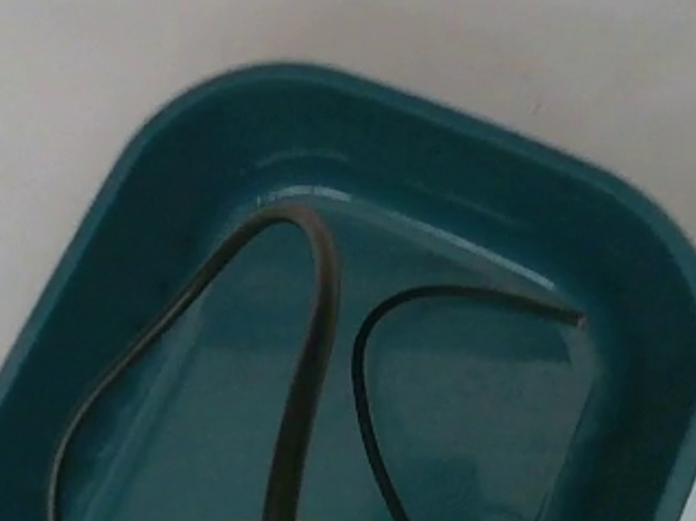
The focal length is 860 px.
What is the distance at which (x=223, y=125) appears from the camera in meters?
0.249

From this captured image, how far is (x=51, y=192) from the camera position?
0.990 ft

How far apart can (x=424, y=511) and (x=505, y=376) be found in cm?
4.8

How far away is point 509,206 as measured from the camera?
25.1 centimetres

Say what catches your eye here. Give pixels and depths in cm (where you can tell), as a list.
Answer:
- black cable (319, 330)
- teal bin (289, 79): 23.3 cm

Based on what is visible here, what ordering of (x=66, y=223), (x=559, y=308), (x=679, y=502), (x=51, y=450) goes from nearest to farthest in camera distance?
(x=679, y=502), (x=51, y=450), (x=559, y=308), (x=66, y=223)

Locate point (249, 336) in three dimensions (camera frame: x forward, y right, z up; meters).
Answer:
(0.280, -0.032, -0.025)

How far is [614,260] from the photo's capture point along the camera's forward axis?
0.237 m

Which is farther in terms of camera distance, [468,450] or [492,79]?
[492,79]

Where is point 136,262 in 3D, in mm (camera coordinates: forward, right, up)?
(253, -64, -1)

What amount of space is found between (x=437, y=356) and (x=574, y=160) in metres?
0.082

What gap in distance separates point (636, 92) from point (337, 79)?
0.383 feet

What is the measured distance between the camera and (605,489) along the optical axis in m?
0.240

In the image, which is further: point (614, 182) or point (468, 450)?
point (468, 450)

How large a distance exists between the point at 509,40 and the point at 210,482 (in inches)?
7.07

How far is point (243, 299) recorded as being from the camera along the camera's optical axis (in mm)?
283

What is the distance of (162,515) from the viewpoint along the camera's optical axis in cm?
26.8

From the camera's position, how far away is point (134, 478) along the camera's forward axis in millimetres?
271
